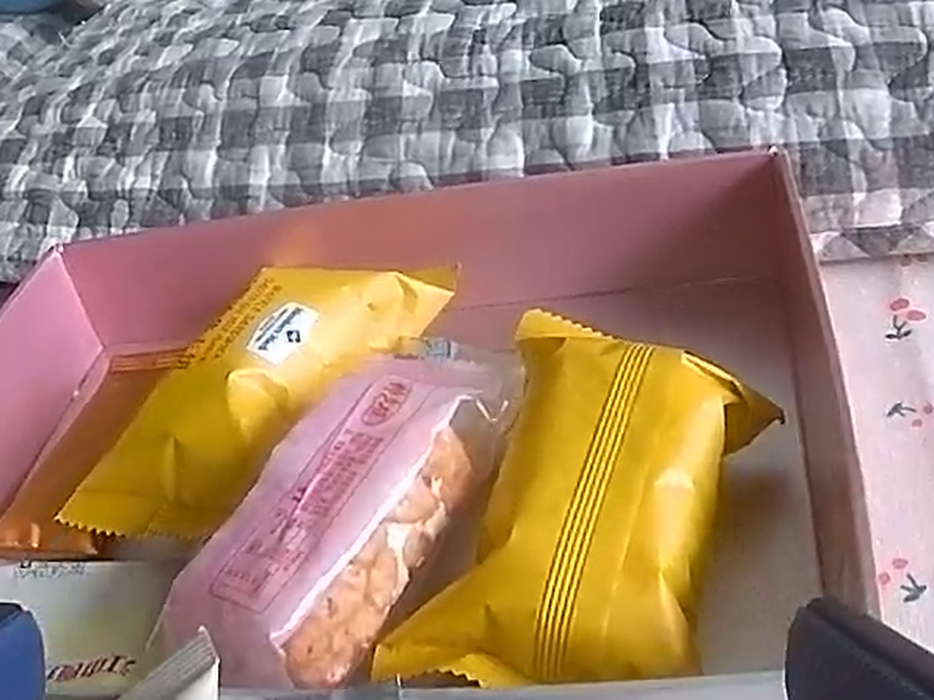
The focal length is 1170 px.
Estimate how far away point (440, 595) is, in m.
0.240
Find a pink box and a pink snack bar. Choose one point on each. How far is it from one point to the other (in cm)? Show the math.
Pink box: at (699, 255), depth ≈ 35.8 cm
Pink snack bar: at (297, 587), depth ≈ 23.5 cm
Gap in the image plane ≈ 13.7 cm
Depth gap = 35.8 - 23.5 = 12.3 cm
Straight-line distance = sqrt(gap in the image plane^2 + depth gap^2) = sqrt(13.7^2 + 12.3^2) = 18.4 cm
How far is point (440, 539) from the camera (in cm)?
25.7
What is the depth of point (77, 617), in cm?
28.4
